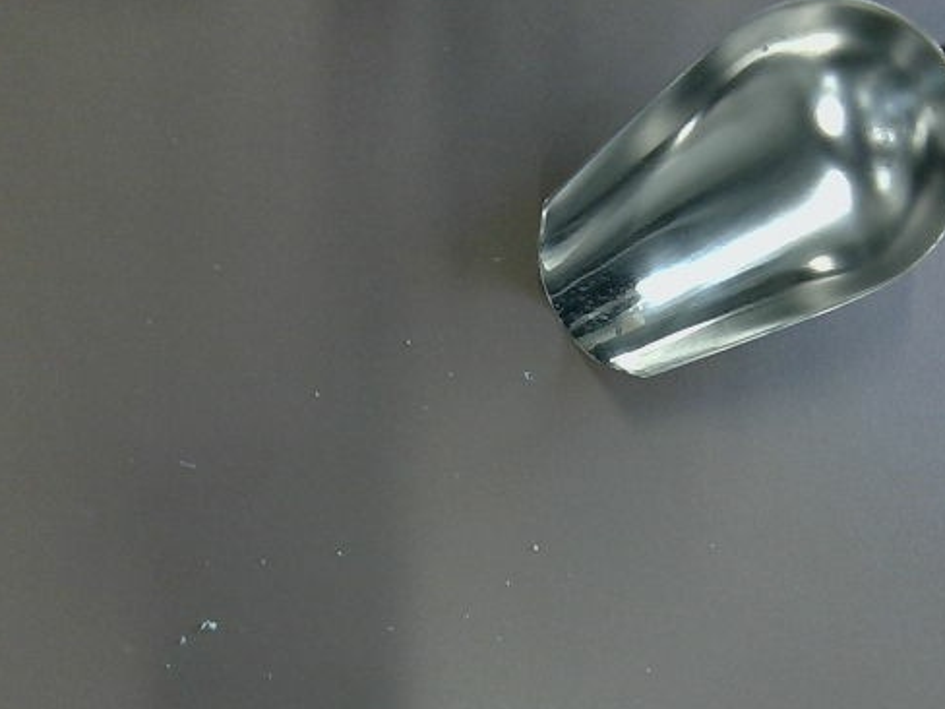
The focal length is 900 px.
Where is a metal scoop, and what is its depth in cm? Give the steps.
Pixel: (796, 167)
Edge pixels: (746, 23), (932, 246)
Span in the image = √((932 − 746)² + (246 − 23)²) = 290 px
Actual span ≈ 9.5 cm
Distance from the camera = focal length × actual span ÷ span in the image = 900 × 9.5 ÷ 290 = 29.5 cm
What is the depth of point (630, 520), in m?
0.328
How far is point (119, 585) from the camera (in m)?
0.316
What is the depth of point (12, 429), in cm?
31.2
